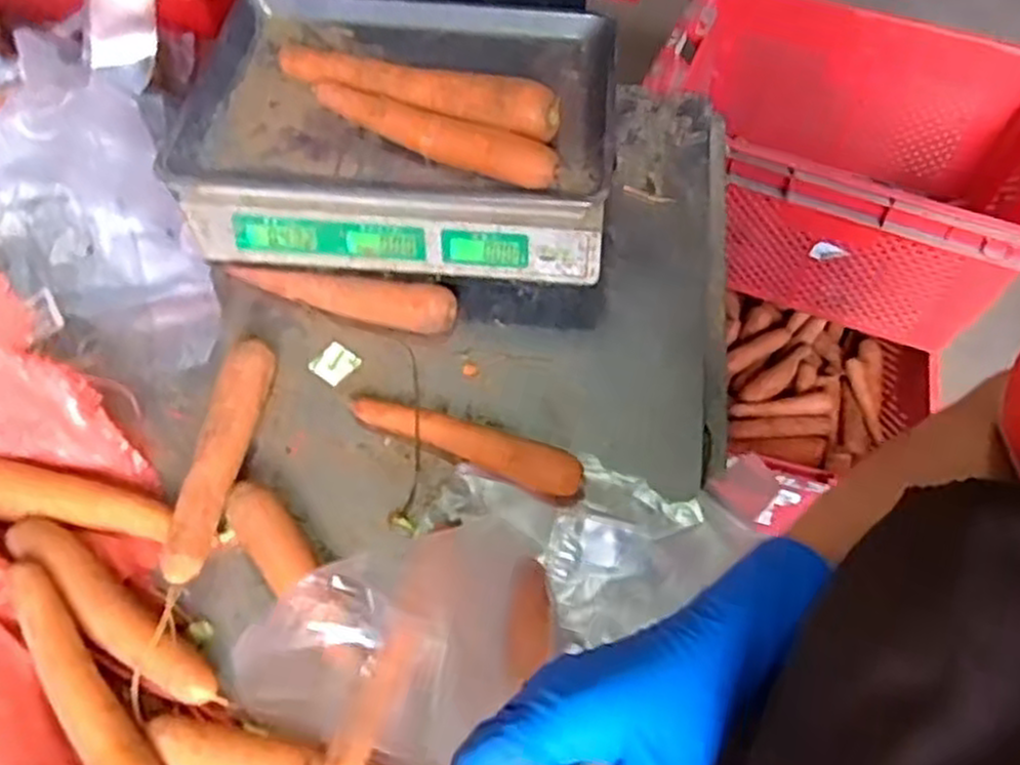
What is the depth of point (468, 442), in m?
0.58
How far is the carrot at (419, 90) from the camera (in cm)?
62.8
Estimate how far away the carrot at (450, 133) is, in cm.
61.3
